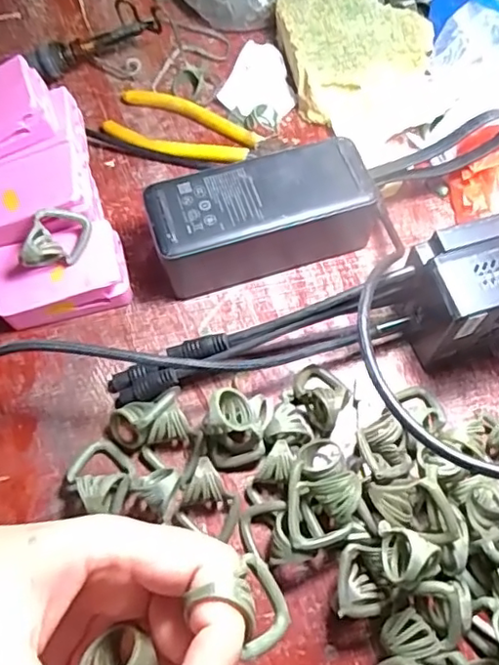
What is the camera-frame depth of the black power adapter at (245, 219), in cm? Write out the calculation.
Edge pixels: (154, 247), (376, 188)
Physical span across the view ≈ 13.9 cm
Span in pixels = √((376 − 154)² + (247 − 188)²) = 230 px
Focal length ≈ 600 px
Depth = focal length × physical span / span in pixels = 600 × 13.9 / 230 = 36.3 cm
